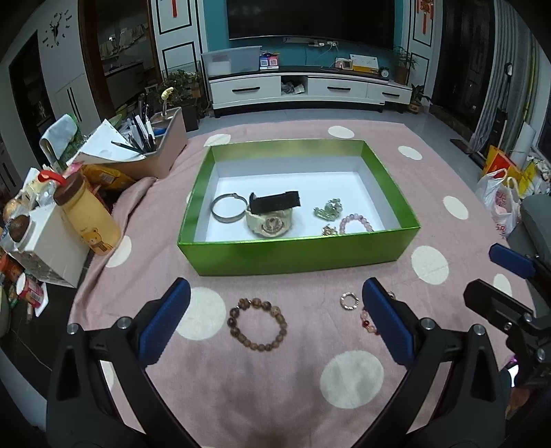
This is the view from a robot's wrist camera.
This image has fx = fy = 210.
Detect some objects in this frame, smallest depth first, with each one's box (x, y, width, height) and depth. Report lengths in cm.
1. red beaded bracelet: [360, 291, 36, 45], 21.2 cm
2. brown beaded bracelet: [227, 298, 61, 54], 22.6 cm
3. green box: [178, 139, 242, 137], 36.6 cm
4. white TV cabinet: [208, 67, 204, 49], 155.6 cm

